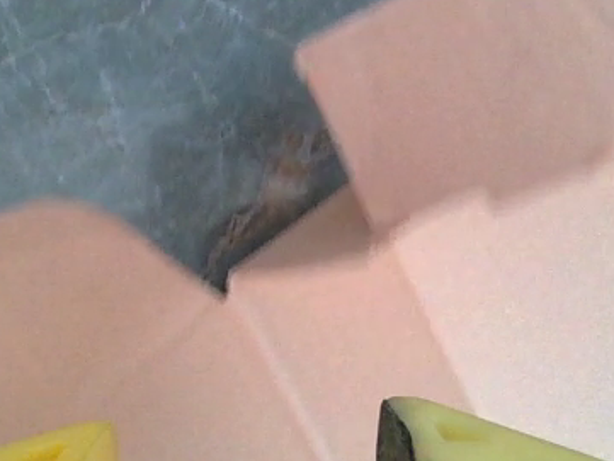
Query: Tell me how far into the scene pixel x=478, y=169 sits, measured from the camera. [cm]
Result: Approximately 10.6 cm.
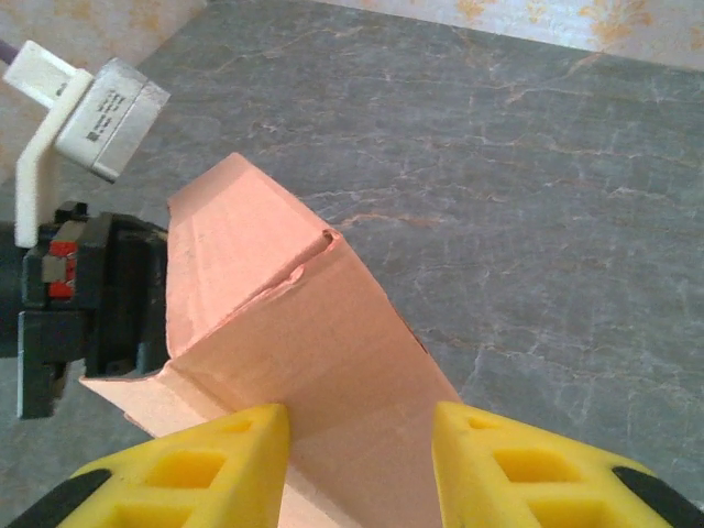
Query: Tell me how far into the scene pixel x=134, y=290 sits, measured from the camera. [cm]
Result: Approximately 18.4 cm.
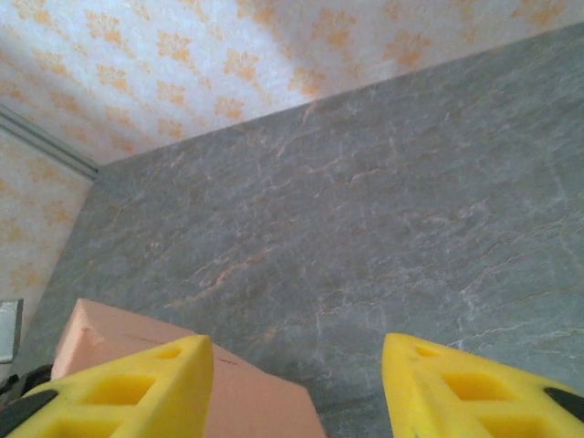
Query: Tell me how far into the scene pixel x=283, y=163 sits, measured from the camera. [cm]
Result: Approximately 51.1 cm.
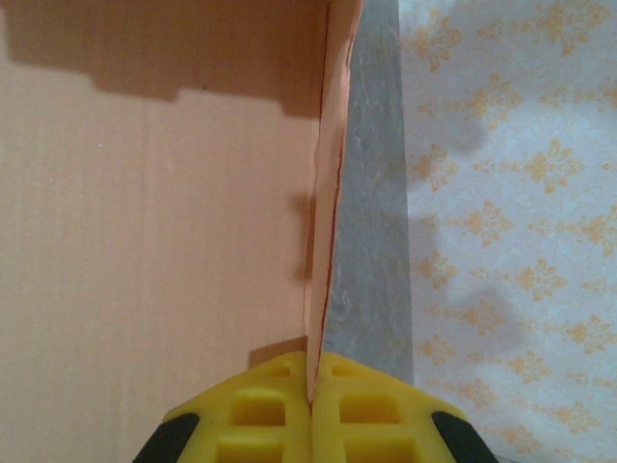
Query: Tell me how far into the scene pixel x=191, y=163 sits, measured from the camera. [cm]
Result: Approximately 9.4 cm.
